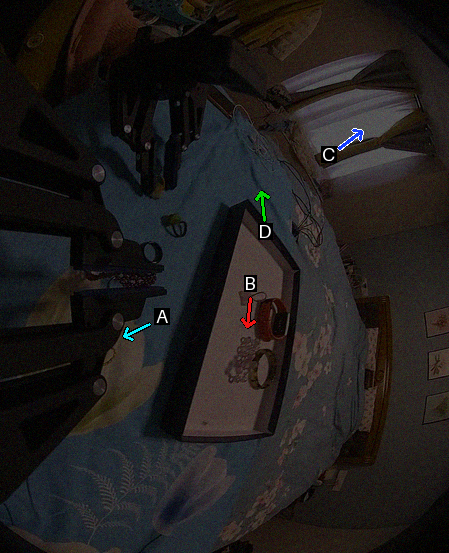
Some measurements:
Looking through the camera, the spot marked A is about 0.16 m away.
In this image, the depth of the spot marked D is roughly 0.38 m.
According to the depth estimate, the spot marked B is 0.28 m from the camera.
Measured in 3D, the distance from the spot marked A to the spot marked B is 0.17 m.
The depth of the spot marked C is 1.52 m.
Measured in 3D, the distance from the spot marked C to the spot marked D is 2.52 m.
